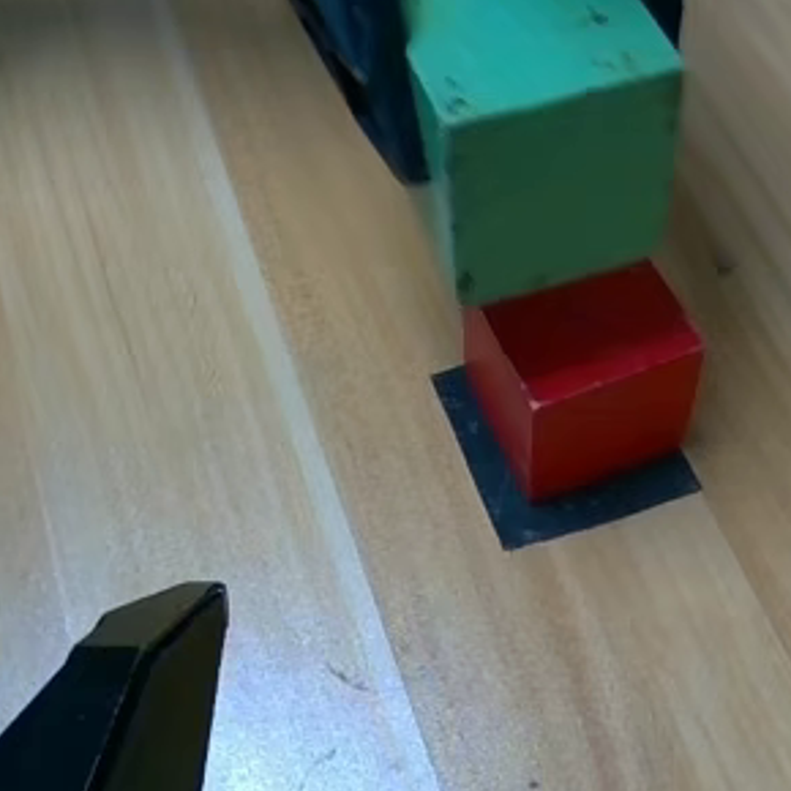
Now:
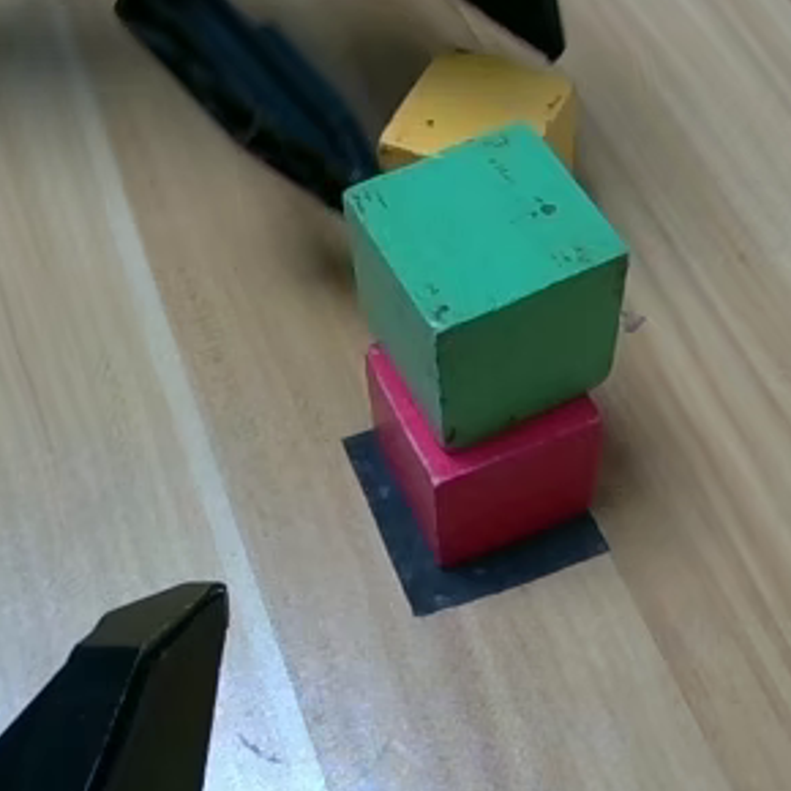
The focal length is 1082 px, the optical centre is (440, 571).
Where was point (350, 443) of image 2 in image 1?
[439, 379]
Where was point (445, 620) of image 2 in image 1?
[535, 554]
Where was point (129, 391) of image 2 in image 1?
[217, 326]
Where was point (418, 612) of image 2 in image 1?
[507, 546]
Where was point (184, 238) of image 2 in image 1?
[271, 179]
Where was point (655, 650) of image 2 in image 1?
[749, 589]
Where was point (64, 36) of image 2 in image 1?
out of view
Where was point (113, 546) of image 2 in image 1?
[200, 476]
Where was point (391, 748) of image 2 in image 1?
[479, 679]
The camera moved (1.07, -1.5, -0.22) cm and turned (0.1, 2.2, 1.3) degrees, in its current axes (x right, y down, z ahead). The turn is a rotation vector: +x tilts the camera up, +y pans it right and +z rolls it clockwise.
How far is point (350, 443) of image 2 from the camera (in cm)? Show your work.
In image 1: (439, 379)
Lens distortion: small
Without the rotation = (439, 379) rotated by (-0.1, -2.2, -1.3) degrees = (393, 381)
Parallax in y = 381 - 443 = -62 px
Pixels from centre = 381 - 571 = -190 px
Depth = (focal length · move down - pixels from centre · move ahead) / parallax = (1082 · (-1.5) - (-190) · (-0.22)) / (-62) = (-1623 - 41.8) / (-62) = -1664.8 / (-62) = 26.9 cm
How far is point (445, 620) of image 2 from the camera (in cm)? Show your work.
In image 1: (535, 554)
Lens distortion: small
Without the rotation = (535, 554) rotated by (-0.1, -2.2, -1.3) degrees = (493, 554)
Parallax in y = 554 - 620 = -66 px
Pixels from centre = 554 - 571 = -17 px
Depth = (focal length · move down - pixels from centre · move ahead) / parallax = (1082 · (-1.5) - (-17) · (-0.22)) / (-66) = (-1623 - 3.74) / (-66) = -1626.74 / (-66) = 24.6 cm
